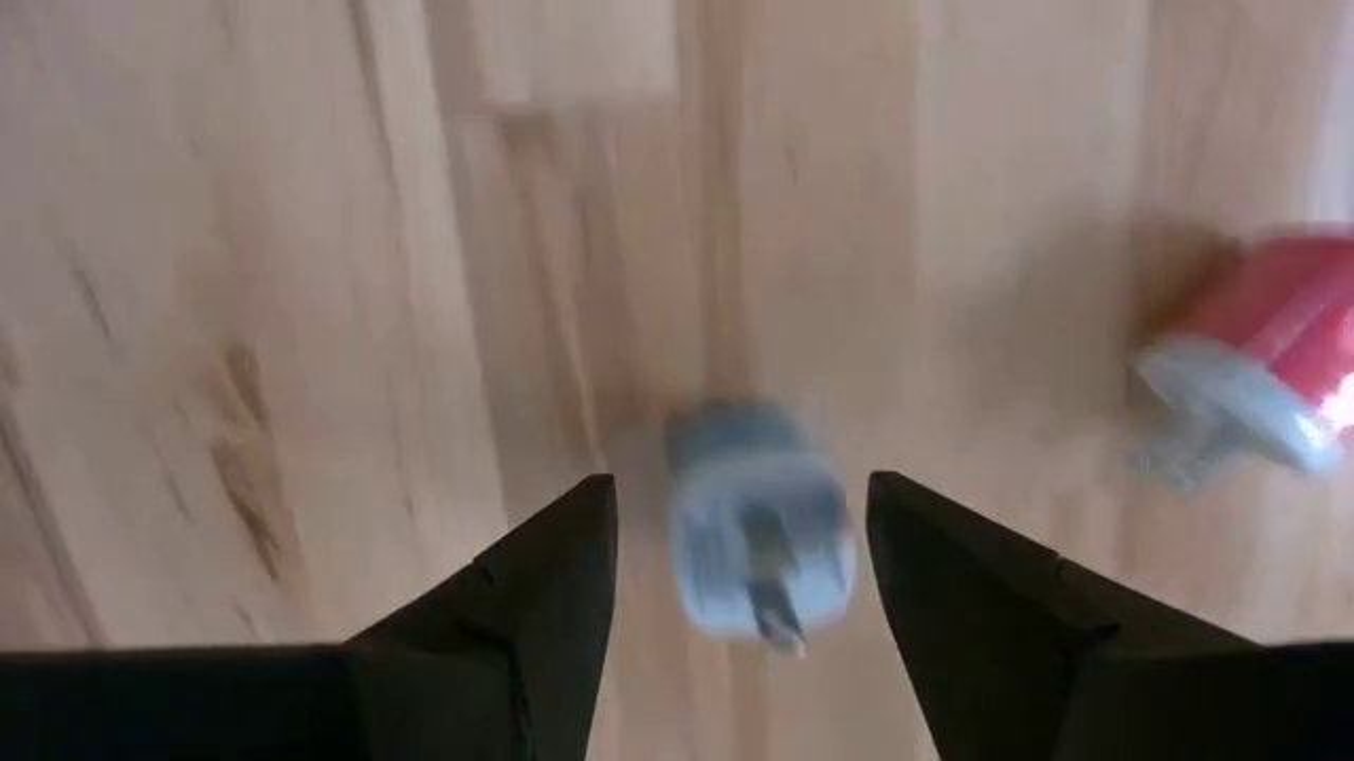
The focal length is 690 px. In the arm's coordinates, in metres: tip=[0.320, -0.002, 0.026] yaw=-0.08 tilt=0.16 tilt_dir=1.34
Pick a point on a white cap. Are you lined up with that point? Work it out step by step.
White cap: pixel (1236, 396)
Spot straight below the gripper: (758, 493)
Gap right in the image: about 0.085 m
Gap up in the image: about 0.014 m
Image right, in the arm's axes = (cos(yaw), sin(yaw)) = (cos(-0.08), sin(-0.08)) = (0.997, -0.080)
Image up, in the arm's axes = (-sin(yaw), cos(yaw)) = (0.080, 0.997)
Move = gap right * image right + gap up * image up = 0.085 * (0.997, -0.080) + 0.014 * (0.080, 0.997) = (0.086, 0.007) m
Target = tip + move = (0.320, -0.002) + (0.086, 0.007) = (0.406, 0.005) m
Distance to move = sqrt(0.086^2 + 0.007^2) = 0.086 m
Lined up (within 0.02 m)? 0.086 >= 0.02, so no
